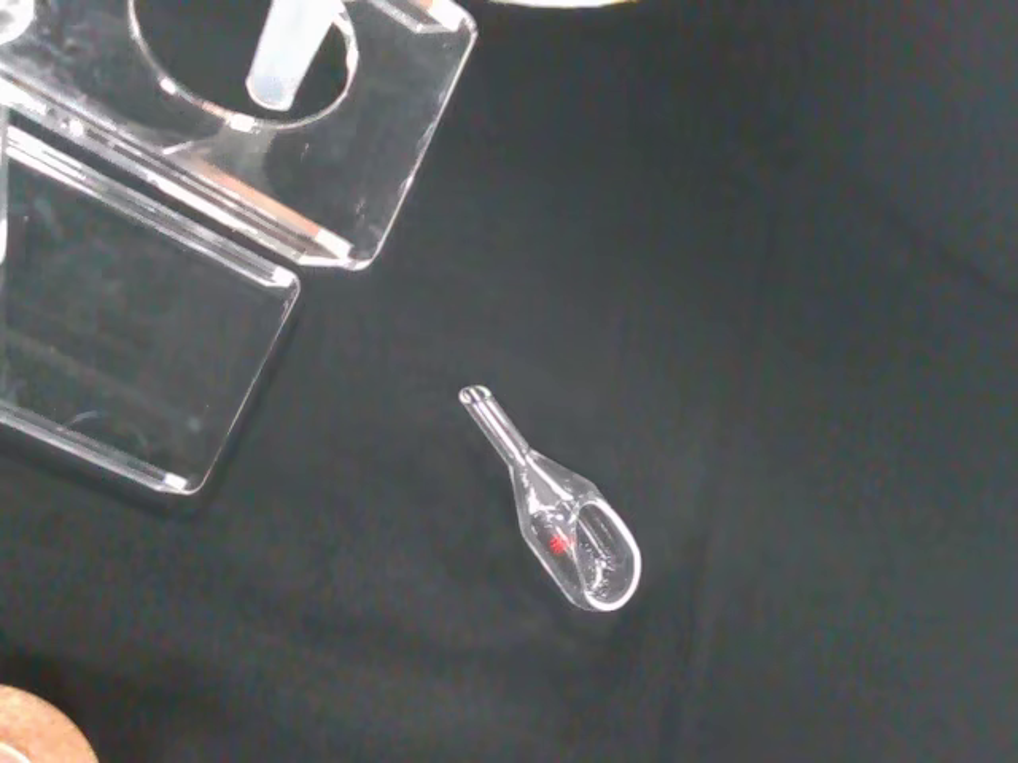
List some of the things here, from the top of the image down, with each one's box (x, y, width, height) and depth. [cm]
- clear acrylic container: [0, 113, 299, 383]; 35.1 cm
- clear glass scoop: [460, 386, 181, 226]; 39.8 cm

